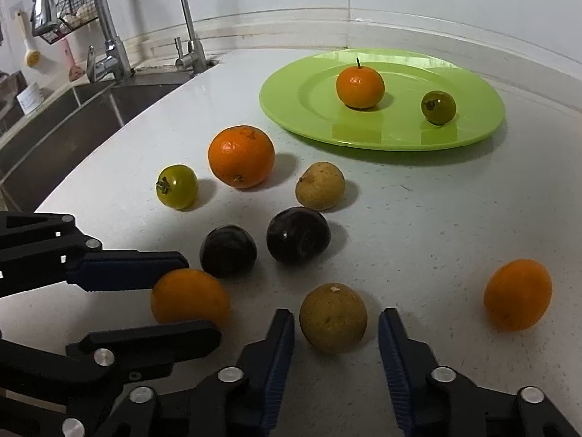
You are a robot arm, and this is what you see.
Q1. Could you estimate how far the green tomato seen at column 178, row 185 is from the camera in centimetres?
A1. 16.8 cm

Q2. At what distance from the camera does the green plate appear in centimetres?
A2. 25.3 cm

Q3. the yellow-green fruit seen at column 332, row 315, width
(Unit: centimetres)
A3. 2.6 cm

